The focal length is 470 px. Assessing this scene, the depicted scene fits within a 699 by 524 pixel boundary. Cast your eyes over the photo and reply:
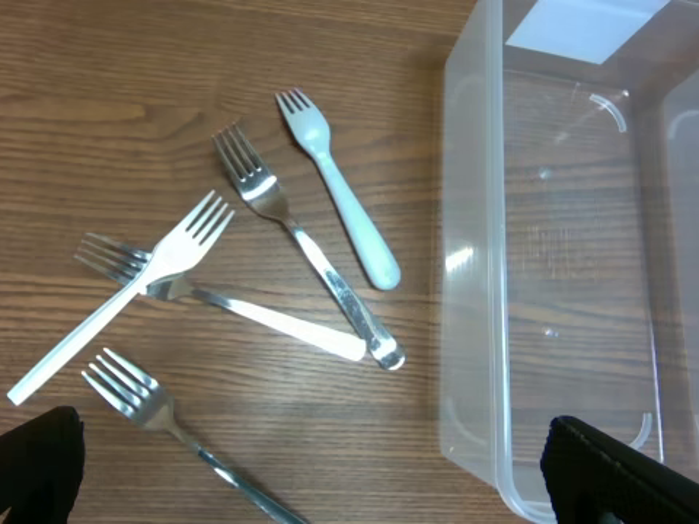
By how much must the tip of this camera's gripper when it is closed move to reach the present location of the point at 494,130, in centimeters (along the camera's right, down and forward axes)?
(8.3, -10.3, 15.7)

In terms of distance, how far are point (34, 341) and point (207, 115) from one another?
0.183 meters

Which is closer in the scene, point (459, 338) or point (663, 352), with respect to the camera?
point (459, 338)

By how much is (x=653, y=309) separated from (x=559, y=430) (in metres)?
0.326

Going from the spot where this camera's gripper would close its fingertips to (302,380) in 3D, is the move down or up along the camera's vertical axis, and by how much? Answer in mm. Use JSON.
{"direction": "down", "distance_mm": 41}

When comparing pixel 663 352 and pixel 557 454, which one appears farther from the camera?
pixel 663 352

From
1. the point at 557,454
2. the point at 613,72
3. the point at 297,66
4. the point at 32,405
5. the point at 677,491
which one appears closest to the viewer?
the point at 677,491

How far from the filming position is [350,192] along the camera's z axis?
326 mm

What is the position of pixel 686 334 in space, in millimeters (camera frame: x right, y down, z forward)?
(247, 53, 362)

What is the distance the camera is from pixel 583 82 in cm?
39.5

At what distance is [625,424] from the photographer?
337mm

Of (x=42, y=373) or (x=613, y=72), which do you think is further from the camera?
(x=613, y=72)

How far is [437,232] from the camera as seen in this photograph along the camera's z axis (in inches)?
13.40

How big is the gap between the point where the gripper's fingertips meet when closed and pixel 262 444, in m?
0.207

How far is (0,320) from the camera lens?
265mm

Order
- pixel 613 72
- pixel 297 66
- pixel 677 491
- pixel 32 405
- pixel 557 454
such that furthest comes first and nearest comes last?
1. pixel 613 72
2. pixel 297 66
3. pixel 32 405
4. pixel 557 454
5. pixel 677 491

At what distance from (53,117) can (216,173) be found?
115 mm

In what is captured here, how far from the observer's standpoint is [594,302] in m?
0.354

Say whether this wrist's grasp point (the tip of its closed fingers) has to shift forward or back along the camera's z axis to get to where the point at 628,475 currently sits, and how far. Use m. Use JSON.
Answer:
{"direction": "back", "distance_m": 0.021}

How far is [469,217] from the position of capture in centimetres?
28.0

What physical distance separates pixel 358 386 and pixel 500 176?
15.3cm

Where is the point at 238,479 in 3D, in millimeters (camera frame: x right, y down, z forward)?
(-66, 128, 273)

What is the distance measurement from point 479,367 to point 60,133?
29.8 cm

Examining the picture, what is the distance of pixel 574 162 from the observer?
1.244 feet

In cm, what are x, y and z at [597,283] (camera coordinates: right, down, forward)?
(18.1, 1.6, 35.8)

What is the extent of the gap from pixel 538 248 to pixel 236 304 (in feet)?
0.721

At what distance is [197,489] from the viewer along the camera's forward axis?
0.880 feet
